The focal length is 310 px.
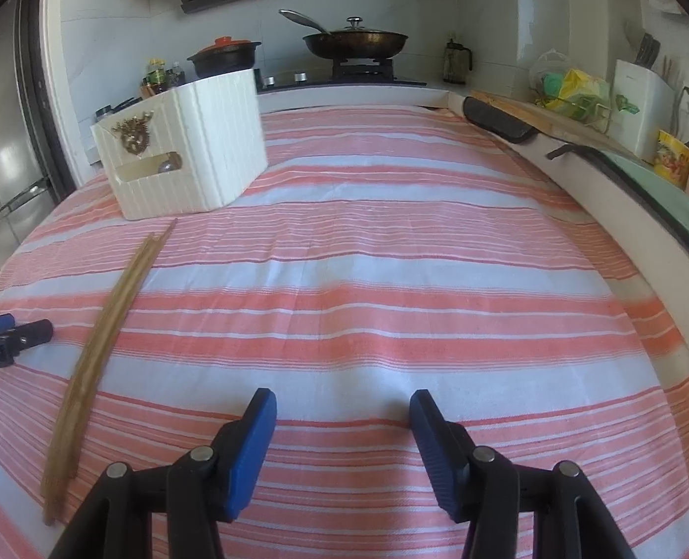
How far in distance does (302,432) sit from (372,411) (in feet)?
0.101

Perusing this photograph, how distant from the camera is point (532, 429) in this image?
0.339 feet

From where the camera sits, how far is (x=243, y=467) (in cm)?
6.8

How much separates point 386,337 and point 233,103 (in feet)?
0.820

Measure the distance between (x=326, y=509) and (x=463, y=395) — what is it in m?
0.075

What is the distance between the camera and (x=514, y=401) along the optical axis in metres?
0.115

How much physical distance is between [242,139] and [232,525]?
304 millimetres

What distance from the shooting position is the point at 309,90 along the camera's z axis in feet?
2.000

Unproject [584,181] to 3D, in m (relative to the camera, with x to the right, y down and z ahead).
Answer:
(0.248, -0.111, 0.231)

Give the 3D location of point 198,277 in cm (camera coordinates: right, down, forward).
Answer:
(-9.9, -0.3, 19.1)

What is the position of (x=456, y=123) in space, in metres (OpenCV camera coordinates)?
(0.220, -0.315, 0.515)

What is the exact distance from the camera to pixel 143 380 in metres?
0.130

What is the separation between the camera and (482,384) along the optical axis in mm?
123

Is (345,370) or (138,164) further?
(138,164)

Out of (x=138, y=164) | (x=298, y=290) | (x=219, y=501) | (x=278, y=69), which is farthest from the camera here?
(x=278, y=69)

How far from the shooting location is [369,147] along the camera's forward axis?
0.360m

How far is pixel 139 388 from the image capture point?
126 millimetres

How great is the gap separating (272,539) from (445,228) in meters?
0.218

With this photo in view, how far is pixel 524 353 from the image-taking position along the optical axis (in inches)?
5.28

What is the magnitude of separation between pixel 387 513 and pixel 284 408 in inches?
2.44

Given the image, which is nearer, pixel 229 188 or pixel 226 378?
pixel 226 378

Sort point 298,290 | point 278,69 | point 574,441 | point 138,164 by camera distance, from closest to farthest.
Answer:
1. point 574,441
2. point 298,290
3. point 138,164
4. point 278,69

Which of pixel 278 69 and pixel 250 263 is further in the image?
pixel 278 69
